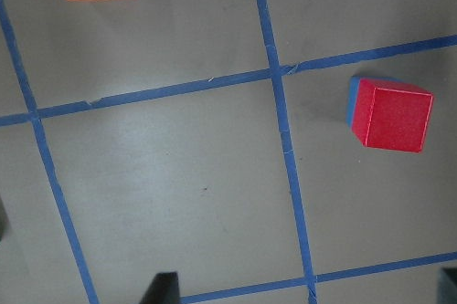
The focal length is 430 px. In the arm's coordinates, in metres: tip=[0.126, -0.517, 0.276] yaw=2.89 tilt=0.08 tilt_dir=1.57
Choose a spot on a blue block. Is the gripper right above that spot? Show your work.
Blue block: pixel (353, 99)
Where the gripper would land: (280, 132)
Error right in the image ≈ 0.067 m
Error up in the image ≈ 0.035 m
Image right, in the arm's axes = (cos(yaw), sin(yaw)) = (cos(2.89), sin(2.89)) = (-0.969, 0.249)
Image up, in the arm's axes = (-sin(yaw), cos(yaw)) = (-0.249, -0.969)
Move = error right × image right + error up × image up = 0.067 × (-0.969, 0.249) + 0.035 × (-0.249, -0.969) = (-0.074, -0.017) m
Goal = tip + move = (0.126, -0.517) + (-0.074, -0.017) = (0.052, -0.534) m
Length of the move = √((-0.074)² + (-0.017)²) = 0.076 m
Lined up (within 0.02 m)? 0.076 ≥ 0.02, so no
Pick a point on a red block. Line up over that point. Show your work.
Red block: pixel (396, 115)
Where the gripper would land: (280, 132)
Error right in the image ≈ 0.088 m
Error up in the image ≈ 0.032 m
Image right, in the arm's axes = (cos(yaw), sin(yaw)) = (cos(2.89), sin(2.89)) = (-0.969, 0.249)
Image up, in the arm's axes = (-sin(yaw), cos(yaw)) = (-0.249, -0.969)
Move = error right × image right + error up × image up = 0.088 × (-0.969, 0.249) + 0.032 × (-0.249, -0.969) = (-0.093, -0.009) m
Goal = tip + move = (0.126, -0.517) + (-0.093, -0.009) = (0.033, -0.526) m
Length of the move = √((-0.093)² + (-0.009)²) = 0.093 m
Already lined up (within 0.02 m)? 0.093 ≥ 0.02, so no
